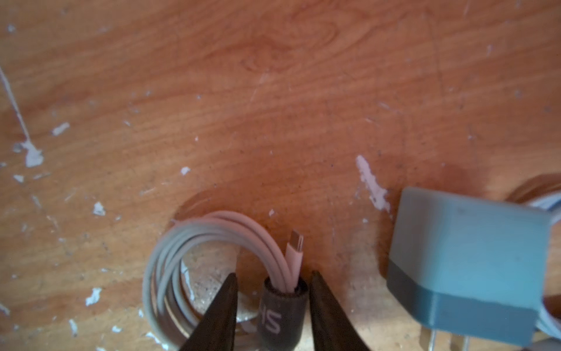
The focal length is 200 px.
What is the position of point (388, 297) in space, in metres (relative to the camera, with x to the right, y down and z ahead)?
(0.056, 0.058, 0.096)

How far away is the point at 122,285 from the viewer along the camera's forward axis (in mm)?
104

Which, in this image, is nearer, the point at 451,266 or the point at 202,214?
the point at 451,266

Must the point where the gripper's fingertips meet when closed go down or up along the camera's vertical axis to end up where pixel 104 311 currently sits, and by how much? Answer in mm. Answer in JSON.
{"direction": "down", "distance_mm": 20}

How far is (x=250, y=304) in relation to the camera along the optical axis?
3.89 inches

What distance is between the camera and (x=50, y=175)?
0.103 meters

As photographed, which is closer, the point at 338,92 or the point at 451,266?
the point at 451,266

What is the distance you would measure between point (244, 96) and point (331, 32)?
1.91 inches

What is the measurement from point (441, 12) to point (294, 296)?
0.433 ft

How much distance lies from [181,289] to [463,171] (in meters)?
0.147

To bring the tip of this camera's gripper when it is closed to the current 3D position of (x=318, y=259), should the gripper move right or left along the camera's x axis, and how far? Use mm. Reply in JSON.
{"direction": "right", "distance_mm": 21}

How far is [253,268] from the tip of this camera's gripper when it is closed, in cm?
1.3

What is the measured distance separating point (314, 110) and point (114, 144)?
102 millimetres

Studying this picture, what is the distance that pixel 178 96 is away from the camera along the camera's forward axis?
0.317ft

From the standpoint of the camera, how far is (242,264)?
0.326 ft

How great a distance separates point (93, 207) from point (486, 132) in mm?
195

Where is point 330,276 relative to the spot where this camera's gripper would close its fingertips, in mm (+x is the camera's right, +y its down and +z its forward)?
(27, -2, 2)

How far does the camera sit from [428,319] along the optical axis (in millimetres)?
72

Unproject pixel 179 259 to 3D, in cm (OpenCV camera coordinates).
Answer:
(-4.7, 4.1, 9.7)

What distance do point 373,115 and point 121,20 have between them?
12.9 centimetres

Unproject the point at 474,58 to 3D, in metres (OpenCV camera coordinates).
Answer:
(0.089, -0.047, 0.087)

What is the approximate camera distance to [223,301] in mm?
73

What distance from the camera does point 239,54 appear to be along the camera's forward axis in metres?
0.094

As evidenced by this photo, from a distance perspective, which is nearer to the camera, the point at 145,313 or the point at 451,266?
the point at 451,266

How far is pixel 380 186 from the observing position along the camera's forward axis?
3.66 inches
